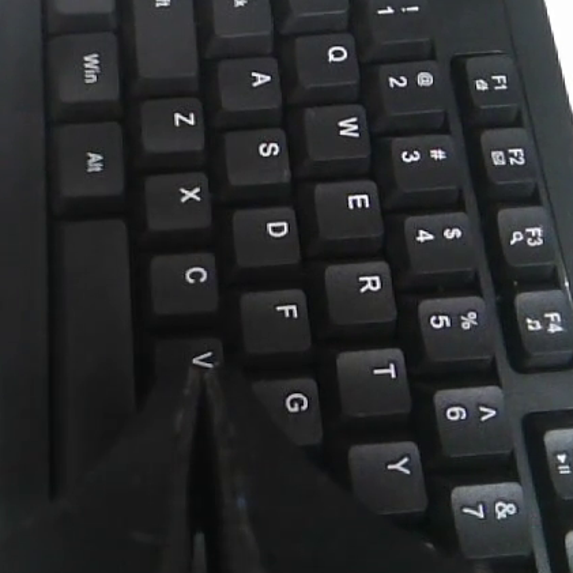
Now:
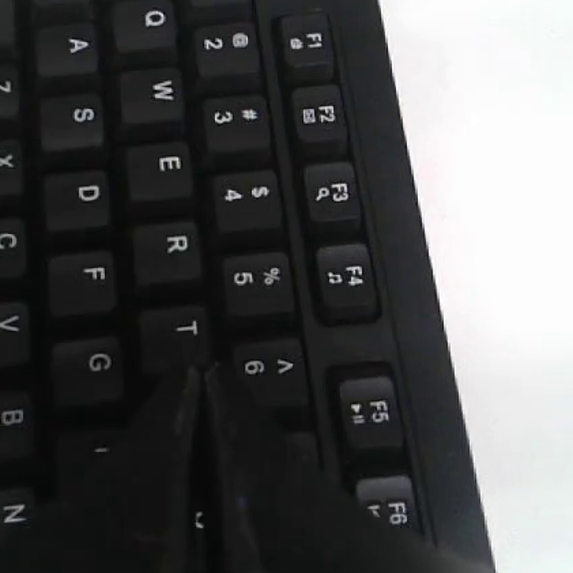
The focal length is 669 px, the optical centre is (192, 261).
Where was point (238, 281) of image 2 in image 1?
[435, 324]
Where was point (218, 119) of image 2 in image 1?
[406, 158]
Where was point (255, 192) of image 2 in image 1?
[447, 234]
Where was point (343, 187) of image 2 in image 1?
[537, 231]
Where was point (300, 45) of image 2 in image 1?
[485, 87]
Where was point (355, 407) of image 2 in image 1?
[561, 457]
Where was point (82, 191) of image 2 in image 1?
[270, 227]
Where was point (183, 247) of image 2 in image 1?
[375, 287]
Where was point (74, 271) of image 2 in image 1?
[266, 308]
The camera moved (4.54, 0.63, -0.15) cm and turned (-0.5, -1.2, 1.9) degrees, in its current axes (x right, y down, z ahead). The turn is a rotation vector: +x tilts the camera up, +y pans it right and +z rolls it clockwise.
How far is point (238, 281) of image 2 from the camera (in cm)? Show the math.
Match in image 1: (435, 324)
Lens distortion: small
With the camera's turn undone = (435, 324) rotated by (0.5, 1.2, -1.9) degrees = (453, 310)
Shift in x = 453 - 238 = 215 px
Pixels from centre = 453 - 192 = 261 px
Depth = (focal length * move right - pixels from centre * move ahead) / shift = (669 * 4.54 - 261 * (-0.15)) / 215 = (3037.26 - (-39.15)) / 215 = 3076.41 / 215 = 14.3 cm
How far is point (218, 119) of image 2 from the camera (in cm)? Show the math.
Match in image 1: (406, 158)
Lens distortion: small
With the camera's turn undone = (406, 158) rotated by (0.5, 1.2, -1.9) degrees = (418, 144)
Shift in x = 418 - 218 = 200 px
Pixels from centre = 418 - 192 = 226 px
Depth = (focal length * move right - pixels from centre * move ahead) / shift = (669 * 4.54 - 226 * (-0.15)) / 200 = (3037.26 - (-33.9)) / 200 = 3071.16 / 200 = 15.4 cm
